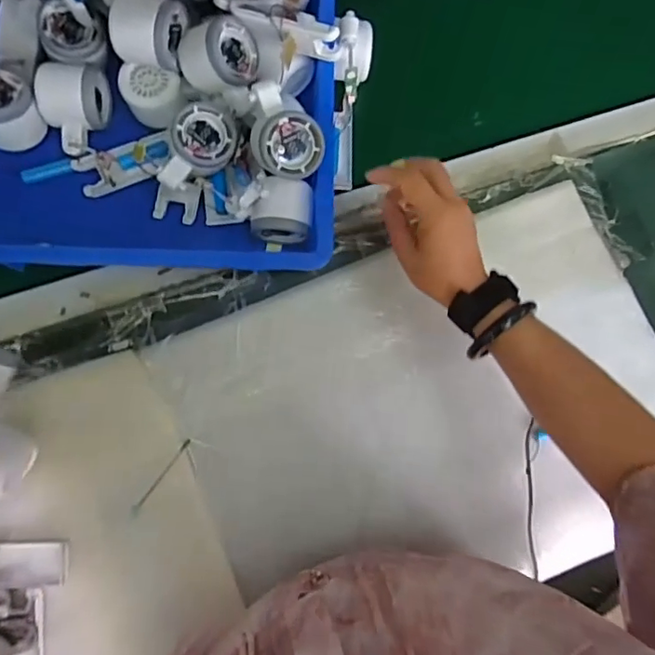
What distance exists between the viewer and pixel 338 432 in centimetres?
57.0

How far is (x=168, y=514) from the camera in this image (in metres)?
0.53

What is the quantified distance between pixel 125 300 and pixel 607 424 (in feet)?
1.48

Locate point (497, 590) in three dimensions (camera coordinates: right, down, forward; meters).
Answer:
(0.095, 0.145, 0.298)

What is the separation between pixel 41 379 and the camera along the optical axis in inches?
21.14

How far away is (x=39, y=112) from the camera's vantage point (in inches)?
20.58

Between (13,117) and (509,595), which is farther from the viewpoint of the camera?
(13,117)

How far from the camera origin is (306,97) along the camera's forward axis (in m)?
0.56

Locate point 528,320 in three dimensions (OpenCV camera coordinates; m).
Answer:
(0.163, -0.006, 0.427)

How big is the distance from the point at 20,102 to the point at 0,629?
0.47 m

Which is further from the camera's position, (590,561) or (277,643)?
(590,561)

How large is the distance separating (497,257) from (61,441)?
1.557 feet

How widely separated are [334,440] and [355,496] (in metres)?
0.06

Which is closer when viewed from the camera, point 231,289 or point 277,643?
point 277,643

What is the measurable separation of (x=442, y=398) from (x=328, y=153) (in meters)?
0.27

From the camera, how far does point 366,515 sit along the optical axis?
1.864ft

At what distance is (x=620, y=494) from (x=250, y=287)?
374 millimetres

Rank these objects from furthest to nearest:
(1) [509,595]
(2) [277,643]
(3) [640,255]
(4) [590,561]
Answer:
(3) [640,255] > (4) [590,561] > (2) [277,643] > (1) [509,595]

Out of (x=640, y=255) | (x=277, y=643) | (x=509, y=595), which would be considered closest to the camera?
(x=509, y=595)

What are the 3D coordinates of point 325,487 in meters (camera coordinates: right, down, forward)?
(0.000, 0.166, 0.569)

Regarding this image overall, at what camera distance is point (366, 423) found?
572mm

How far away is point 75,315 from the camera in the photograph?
0.55 metres

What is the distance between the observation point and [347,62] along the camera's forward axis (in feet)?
1.71
